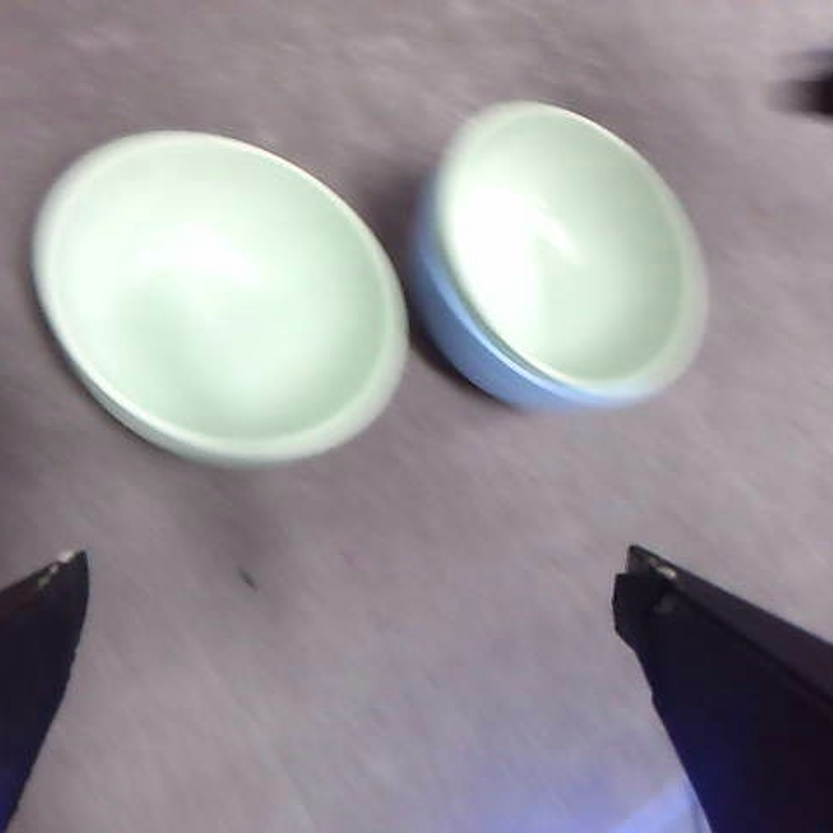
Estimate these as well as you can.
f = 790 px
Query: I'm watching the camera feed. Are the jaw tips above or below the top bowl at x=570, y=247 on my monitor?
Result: In the shot, the jaw tips are below the top bowl at x=570, y=247.
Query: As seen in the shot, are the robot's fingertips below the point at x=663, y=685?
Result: No.
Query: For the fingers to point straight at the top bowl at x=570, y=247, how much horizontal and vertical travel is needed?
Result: 11.5 centimeters to the right and 0.9 centimeters up should do it.
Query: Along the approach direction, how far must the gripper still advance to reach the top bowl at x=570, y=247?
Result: Estimated 31.5 centimeters.
